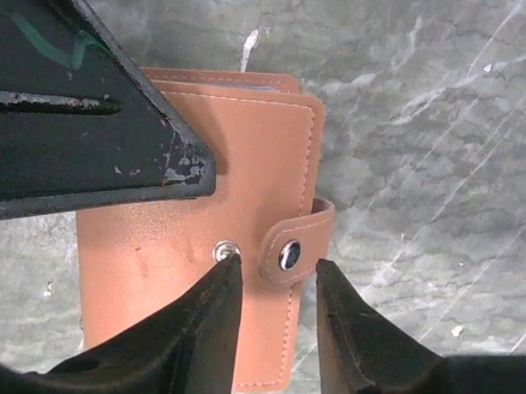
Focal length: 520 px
Tell me how far into the scene the brown wallet sits, measured from the camera. (in cm) Round it. Answer in JSON.
=> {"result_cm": 16}
Compute the depth of the metal stud at (292, 249) in camera coordinates. (in cm) Round it. Answer in JSON.
=> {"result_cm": 16}
